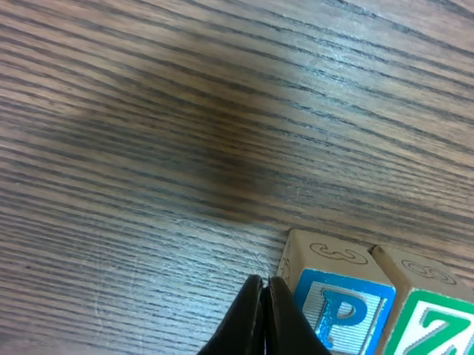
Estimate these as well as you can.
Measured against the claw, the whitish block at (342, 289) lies right.
